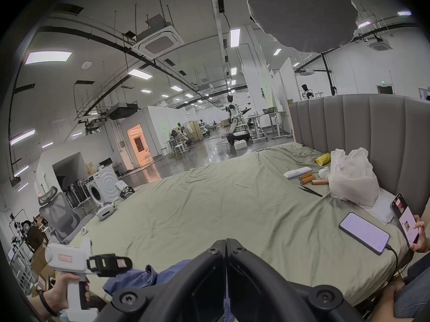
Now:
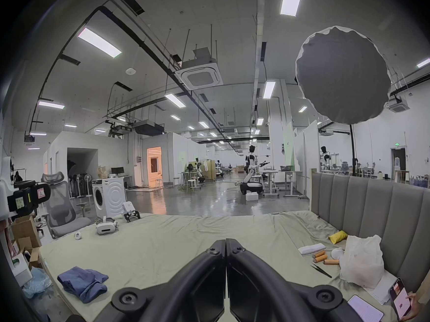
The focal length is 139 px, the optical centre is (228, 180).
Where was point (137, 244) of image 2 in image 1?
[134, 212]
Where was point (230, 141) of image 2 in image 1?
[208, 98]
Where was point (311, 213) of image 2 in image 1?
[296, 143]
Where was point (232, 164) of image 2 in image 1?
[216, 120]
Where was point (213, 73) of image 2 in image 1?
[171, 36]
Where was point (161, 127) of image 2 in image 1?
[134, 105]
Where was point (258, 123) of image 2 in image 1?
[232, 73]
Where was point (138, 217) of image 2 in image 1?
[132, 192]
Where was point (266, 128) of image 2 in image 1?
[242, 77]
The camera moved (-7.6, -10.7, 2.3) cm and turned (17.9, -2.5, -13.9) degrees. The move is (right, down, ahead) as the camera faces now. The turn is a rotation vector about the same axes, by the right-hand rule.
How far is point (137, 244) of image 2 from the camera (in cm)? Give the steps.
Same point in image 1: (134, 212)
Lens distortion: too large to triangulate
Depth ~ 69.1 cm
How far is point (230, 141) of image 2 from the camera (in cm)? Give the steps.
Same point in image 1: (208, 98)
Lens distortion: too large to triangulate
Depth ~ 755.9 cm
